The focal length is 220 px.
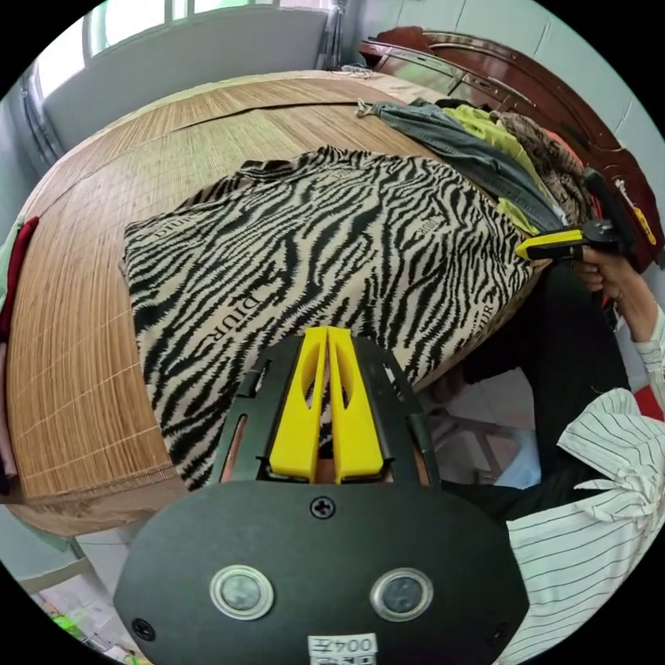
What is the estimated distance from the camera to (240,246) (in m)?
0.25

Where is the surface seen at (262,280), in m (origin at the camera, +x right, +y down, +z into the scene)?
(-0.075, -0.056, 0.229)

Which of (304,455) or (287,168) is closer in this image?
(304,455)

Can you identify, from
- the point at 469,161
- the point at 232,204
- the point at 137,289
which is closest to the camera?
the point at 137,289

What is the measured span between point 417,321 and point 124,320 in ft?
1.17

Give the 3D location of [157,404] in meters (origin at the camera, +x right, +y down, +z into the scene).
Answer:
(-0.157, 0.065, 0.157)

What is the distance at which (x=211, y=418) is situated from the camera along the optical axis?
0.17 m

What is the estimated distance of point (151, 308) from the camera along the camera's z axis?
0.620ft

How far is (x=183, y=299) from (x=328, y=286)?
0.16 metres

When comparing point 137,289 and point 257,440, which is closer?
point 257,440

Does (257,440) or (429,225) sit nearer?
(257,440)

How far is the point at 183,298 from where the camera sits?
21.0 cm

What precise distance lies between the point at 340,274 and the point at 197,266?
0.17 metres

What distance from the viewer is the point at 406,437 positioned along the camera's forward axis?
69mm

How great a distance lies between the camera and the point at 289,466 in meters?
0.06

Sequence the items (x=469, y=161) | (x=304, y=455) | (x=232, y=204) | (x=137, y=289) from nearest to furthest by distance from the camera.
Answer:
(x=304, y=455)
(x=137, y=289)
(x=232, y=204)
(x=469, y=161)

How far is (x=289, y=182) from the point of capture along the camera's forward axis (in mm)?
319

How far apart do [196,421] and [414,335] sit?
0.23 m

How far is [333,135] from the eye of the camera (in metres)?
0.43

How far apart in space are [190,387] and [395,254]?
263 mm

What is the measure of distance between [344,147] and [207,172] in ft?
1.00

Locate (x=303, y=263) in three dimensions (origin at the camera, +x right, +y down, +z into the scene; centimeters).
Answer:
(-3.2, -7.7, 24.2)

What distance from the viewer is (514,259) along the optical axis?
314mm
